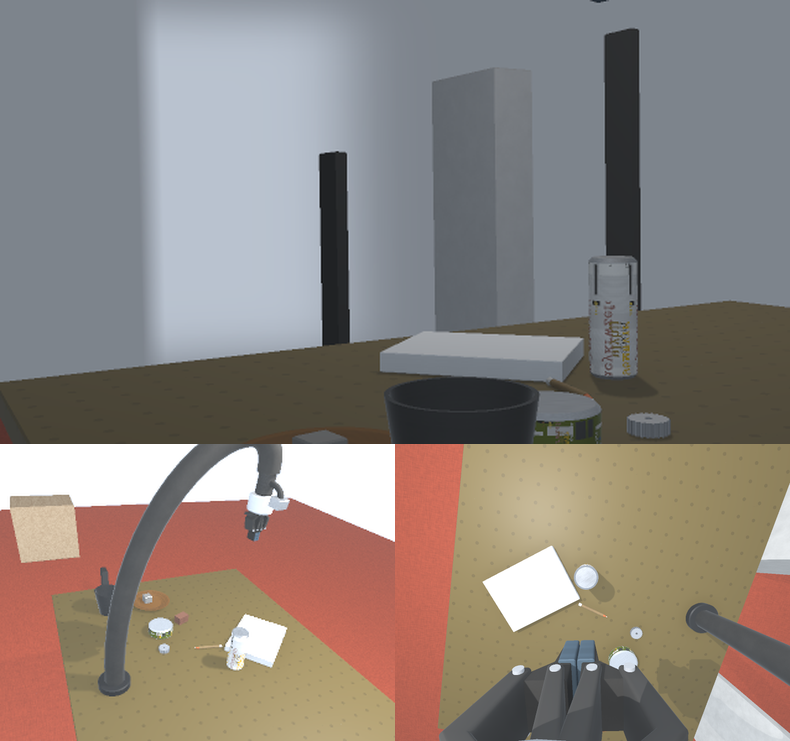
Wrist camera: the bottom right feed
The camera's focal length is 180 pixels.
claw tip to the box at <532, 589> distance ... 42.2 cm
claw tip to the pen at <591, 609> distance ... 41.9 cm
